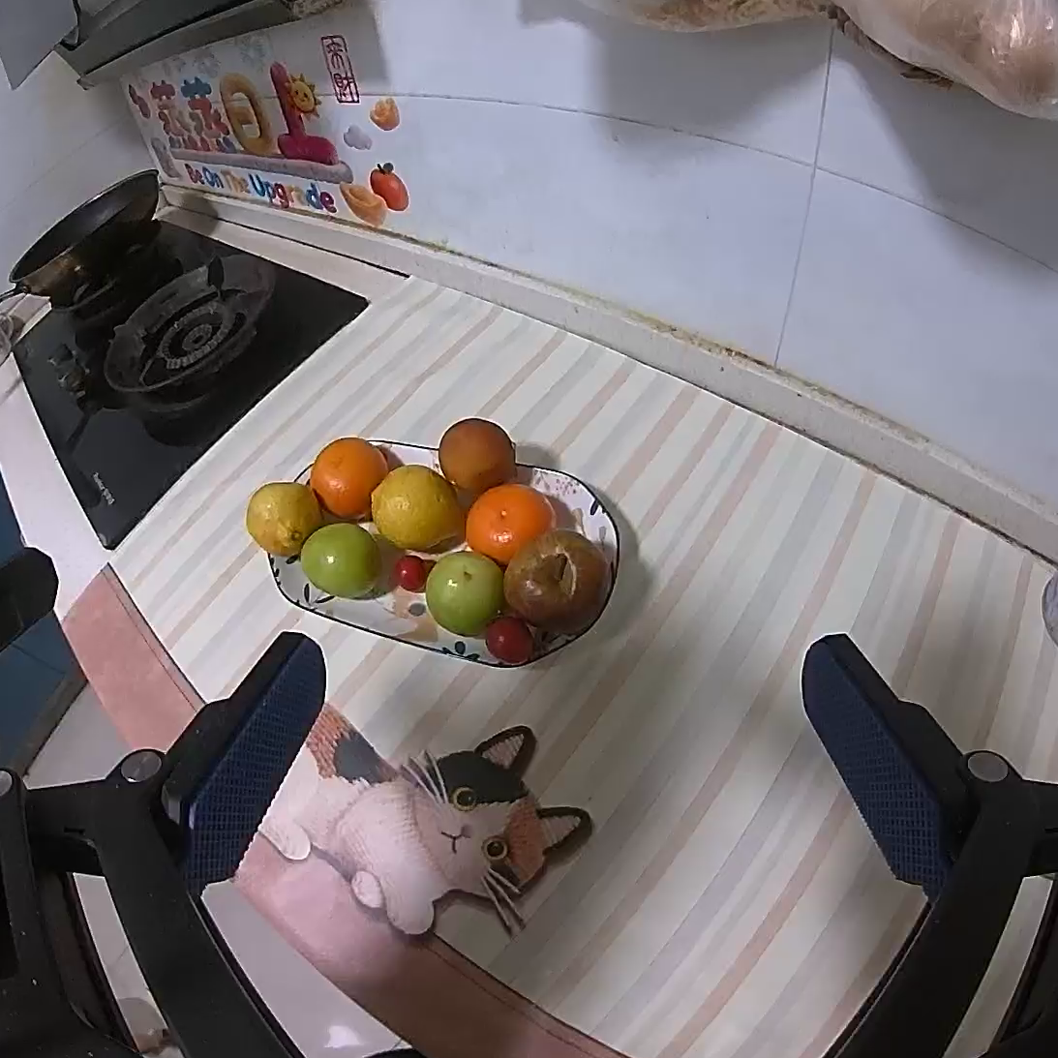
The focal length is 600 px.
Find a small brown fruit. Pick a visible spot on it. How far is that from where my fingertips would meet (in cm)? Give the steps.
Where the fingertips would meet: pixel (566, 636), depth ~ 12.9 cm
Small brown fruit: pixel (476, 456), depth ~ 41.6 cm
Forward = object depth - fingertip depth = 41.6 - 12.9 = 28.7 cm
Right of the fingertips ~ -6.0 cm
Down from the fingertips ~ -4.7 cm
Straight-line distance = sqrt(forward**2 + right**2 + down**2) = sqrt(28.7**2 + (-6.0)**2 + (-4.7)**2) = 29.7 cm
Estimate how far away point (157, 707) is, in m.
0.38
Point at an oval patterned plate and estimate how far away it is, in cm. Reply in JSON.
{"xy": [396, 614], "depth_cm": 41.3}
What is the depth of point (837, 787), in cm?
32.2
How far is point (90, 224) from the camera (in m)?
0.77
